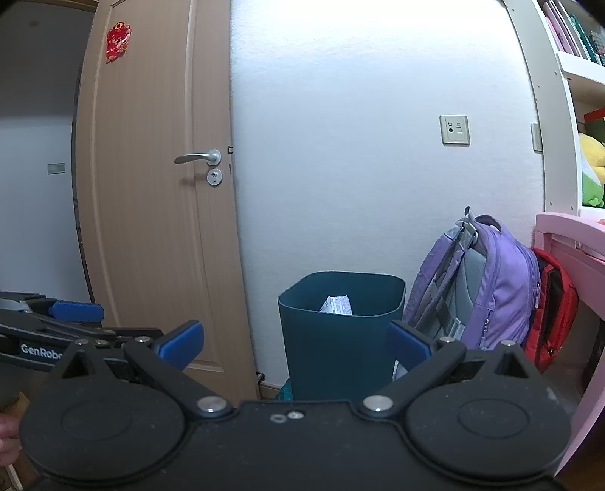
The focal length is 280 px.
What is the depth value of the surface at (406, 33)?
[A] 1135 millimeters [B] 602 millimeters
B
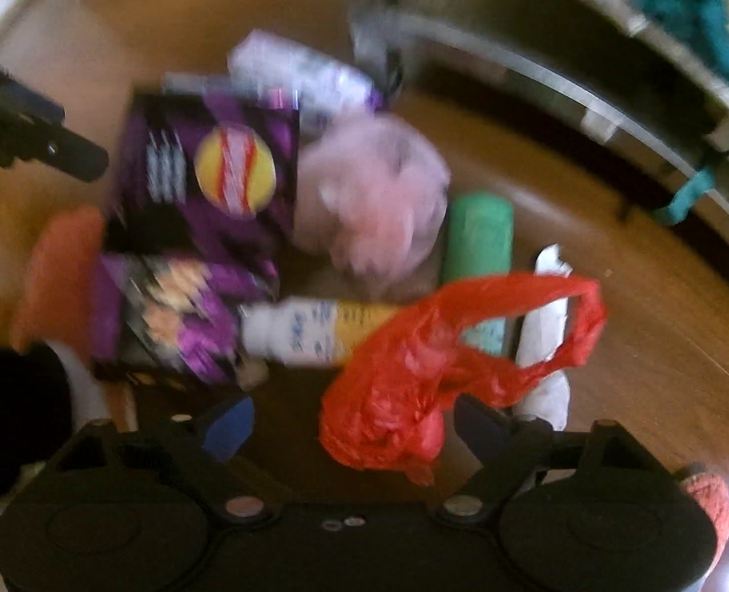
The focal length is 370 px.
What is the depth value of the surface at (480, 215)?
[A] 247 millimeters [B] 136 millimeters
A
